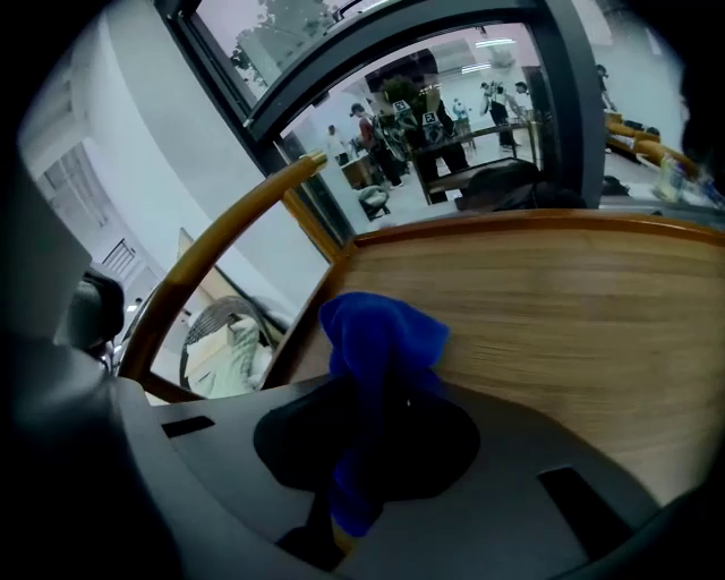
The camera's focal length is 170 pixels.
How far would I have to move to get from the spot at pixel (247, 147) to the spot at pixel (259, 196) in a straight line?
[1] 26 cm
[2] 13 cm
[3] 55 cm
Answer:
3
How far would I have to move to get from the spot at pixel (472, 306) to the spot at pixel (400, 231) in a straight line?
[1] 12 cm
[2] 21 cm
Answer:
1
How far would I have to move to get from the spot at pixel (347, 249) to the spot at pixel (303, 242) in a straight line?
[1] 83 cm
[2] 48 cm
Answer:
2
